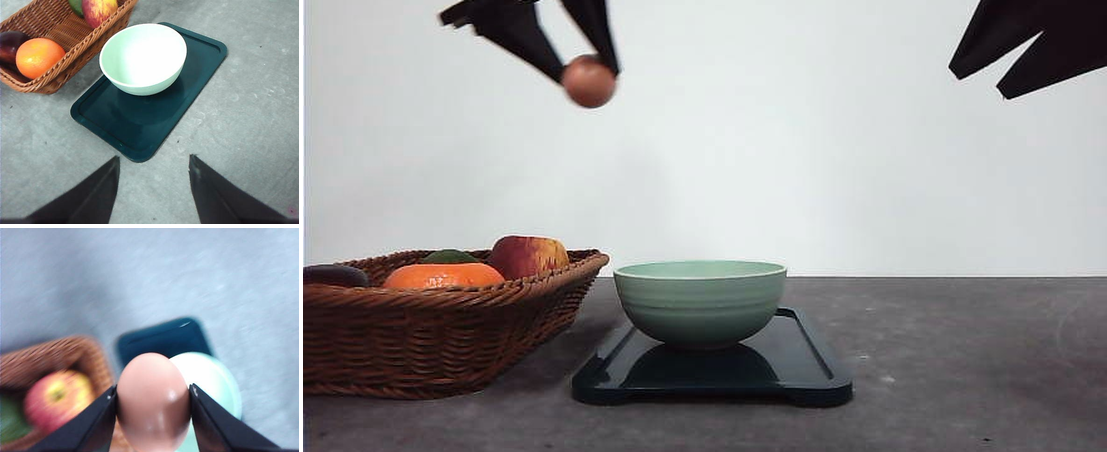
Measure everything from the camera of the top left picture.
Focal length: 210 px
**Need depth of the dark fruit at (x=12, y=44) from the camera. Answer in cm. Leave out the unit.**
36.4

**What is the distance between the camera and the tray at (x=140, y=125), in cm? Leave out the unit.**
32.4

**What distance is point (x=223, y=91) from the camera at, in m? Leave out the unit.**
0.346

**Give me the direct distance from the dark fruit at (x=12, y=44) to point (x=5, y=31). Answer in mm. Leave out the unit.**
66

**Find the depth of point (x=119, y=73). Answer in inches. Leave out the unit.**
13.9

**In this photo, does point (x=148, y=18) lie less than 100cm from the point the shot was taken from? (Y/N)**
Y

